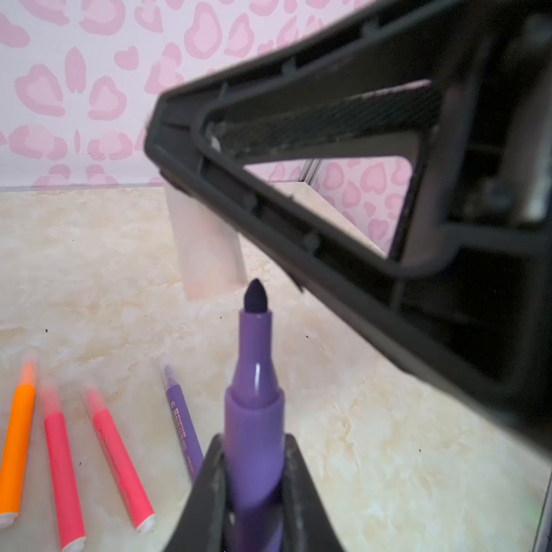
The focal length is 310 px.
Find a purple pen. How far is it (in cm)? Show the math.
Location: (255, 397)
Endpoints: (225, 415), (284, 415)
Size in the image = 284 - 225 = 59 px
True size ~ 1.4 cm
Distance = focal length * true size / size in the image = 310 * 1.4 / 59 = 7.4 cm
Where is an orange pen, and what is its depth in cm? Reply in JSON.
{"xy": [7, 503], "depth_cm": 22.0}
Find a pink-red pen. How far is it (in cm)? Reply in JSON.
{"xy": [71, 527], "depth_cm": 22.4}
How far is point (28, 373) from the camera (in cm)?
29.3
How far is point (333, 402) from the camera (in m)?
0.391
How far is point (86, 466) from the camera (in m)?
0.261
